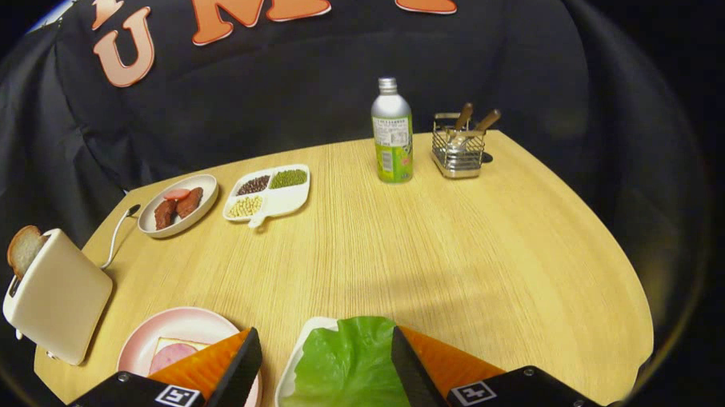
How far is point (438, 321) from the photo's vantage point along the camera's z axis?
0.24 m

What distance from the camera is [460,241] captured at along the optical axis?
1.068 ft

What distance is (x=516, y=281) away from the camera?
0.26m

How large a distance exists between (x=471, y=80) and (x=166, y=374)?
800mm

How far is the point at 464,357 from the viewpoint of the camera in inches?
3.78

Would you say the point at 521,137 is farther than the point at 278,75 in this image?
Yes

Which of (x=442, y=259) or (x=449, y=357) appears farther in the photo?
(x=442, y=259)

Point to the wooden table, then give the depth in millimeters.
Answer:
(447,249), 317 millimeters

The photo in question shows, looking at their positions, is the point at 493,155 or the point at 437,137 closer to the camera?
the point at 437,137

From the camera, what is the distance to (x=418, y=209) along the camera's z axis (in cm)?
38.4

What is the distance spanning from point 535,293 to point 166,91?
990 millimetres

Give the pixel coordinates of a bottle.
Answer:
[392,133]

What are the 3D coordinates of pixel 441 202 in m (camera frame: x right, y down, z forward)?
(0.121, -0.003, 0.392)

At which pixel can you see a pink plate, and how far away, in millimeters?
(178, 325), 223 millimeters

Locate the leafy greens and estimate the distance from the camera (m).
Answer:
(345, 378), 0.171 m

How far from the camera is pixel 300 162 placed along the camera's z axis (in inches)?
22.10

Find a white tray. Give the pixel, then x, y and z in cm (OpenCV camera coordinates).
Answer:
(290, 377), at (-6.2, 18.6, 18.8)

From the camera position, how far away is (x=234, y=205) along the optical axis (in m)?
0.43

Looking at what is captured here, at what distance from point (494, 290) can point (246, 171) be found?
22.10 inches

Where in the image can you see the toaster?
(57, 299)

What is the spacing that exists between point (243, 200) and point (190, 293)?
21.5 centimetres

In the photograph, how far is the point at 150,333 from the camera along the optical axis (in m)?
0.20

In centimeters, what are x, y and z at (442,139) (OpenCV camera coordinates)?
(14.2, -12.9, 43.4)
